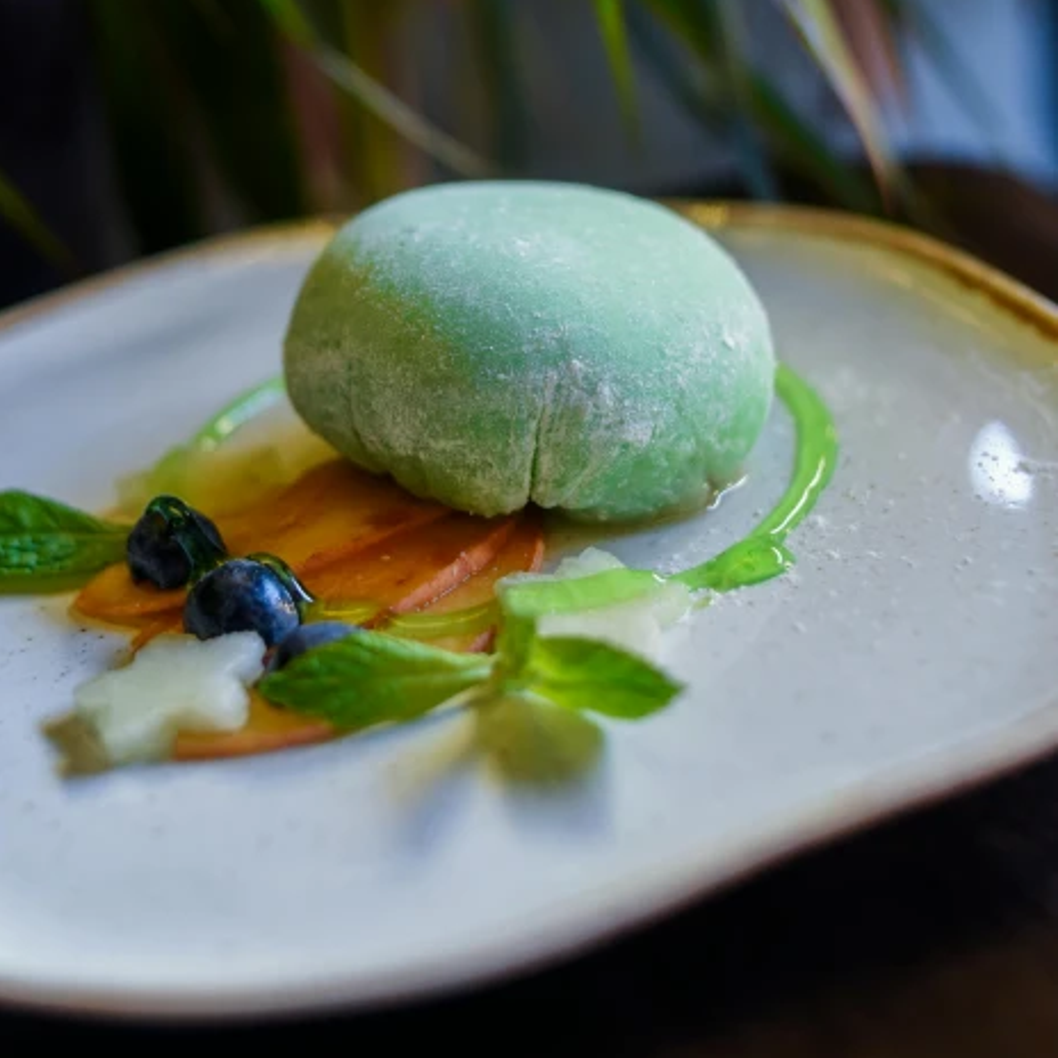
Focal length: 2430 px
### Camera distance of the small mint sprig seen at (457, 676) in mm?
Approximately 261 mm.

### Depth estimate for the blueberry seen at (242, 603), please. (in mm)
Approximately 273 mm.

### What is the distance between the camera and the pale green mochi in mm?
Approximately 291 mm.

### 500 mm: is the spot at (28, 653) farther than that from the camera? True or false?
False.

